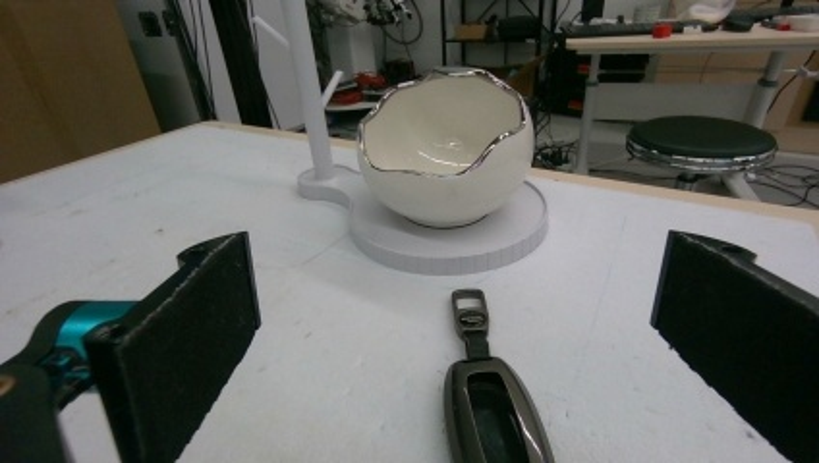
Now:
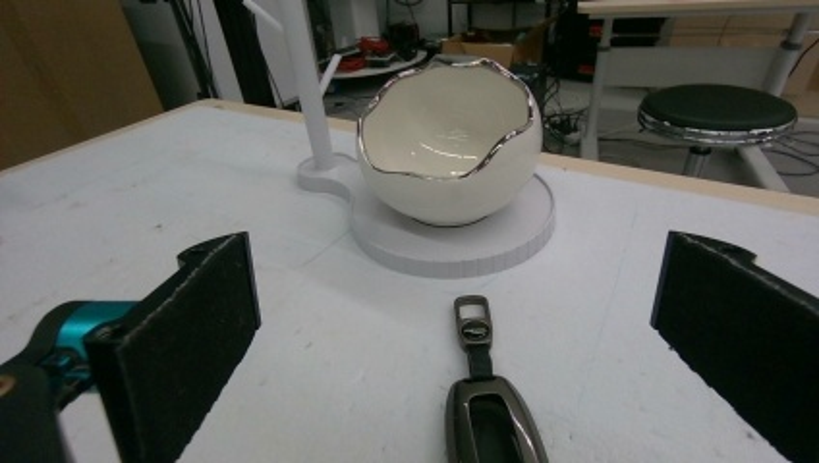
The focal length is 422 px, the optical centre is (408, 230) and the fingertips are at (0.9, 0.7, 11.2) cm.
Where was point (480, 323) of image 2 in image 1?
[477, 312]
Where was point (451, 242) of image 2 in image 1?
[448, 241]
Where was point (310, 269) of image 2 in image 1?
[309, 267]
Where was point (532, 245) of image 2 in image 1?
[526, 245]
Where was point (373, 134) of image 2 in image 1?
[373, 139]
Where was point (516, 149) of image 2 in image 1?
[509, 154]
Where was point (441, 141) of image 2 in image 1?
[437, 150]
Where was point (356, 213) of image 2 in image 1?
[355, 216]
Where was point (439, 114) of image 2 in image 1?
[436, 124]
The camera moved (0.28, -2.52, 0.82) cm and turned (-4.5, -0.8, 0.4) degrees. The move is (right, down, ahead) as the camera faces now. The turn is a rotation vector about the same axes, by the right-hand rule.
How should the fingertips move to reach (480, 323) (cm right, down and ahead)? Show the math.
Same point in image 1: (477, 312)
Lens distortion: small
Corrected for the turn = (477, 312) rotated by (4.5, 0.8, -0.4) degrees = (483, 278)
Disparity in y = 278 − 323 = -45 px
Pixels from centre = 278 − 230 = 48 px
Depth = (focal length × move down − pixels from centre × move ahead) ÷ disparity = (422 × (-2.52) − 48 × 0.82) ÷ (-45) = (-1063.44 − 39.36) ÷ (-45) = -1102.8 ÷ (-45) = 24.5 cm
Right of the camera = (x − centre x) × depth ÷ focal length = (480 − 408) × 24.5 ÷ 422 = 4.2 cm
Down from the camera = (y − centre y) × depth ÷ focal length = (323 − 230) × 24.5 ÷ 422 = 5.4 cm
Offset = (right, down, depth) − fingertips = (4.2, 5.4, 24.5) − (0.9, 0.7, 11.2) = (3.3, 4.7, 13.3) cm
Is that point where the fingertips would close? no
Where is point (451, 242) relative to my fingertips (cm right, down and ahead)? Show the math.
Same point in image 1: (448, 241)
Lens distortion: small
Corrected for the turn = (448, 241) rotated by (4.5, 0.8, -0.4) degrees = (454, 208)
Disparity in y = 208 − 242 = -34 px
Pixels from centre = 208 − 230 = -22 px
Depth = (focal length × move down − pixels from centre × move ahead) ÷ disparity = (422 × (-2.52) − (-22) × 0.82) ÷ (-34) = (-1063.44 − (-18.04)) ÷ (-34) = -1045.4 ÷ (-34) = 30.7 cm
Right of the camera = (x − centre x) × depth ÷ focal length = (451 − 408) × 30.7 ÷ 422 = 3.1 cm
Down from the camera = (y − centre y) × depth ÷ focal length = (242 − 230) × 30.7 ÷ 422 = 0.9 cm
Offset = (right, down, depth) − fingertips = (3.1, 0.9, 30.7) − (0.9, 0.7, 11.2) = (2.2, 0.2, 19.5) cm
Is that point where the fingertips would close? no
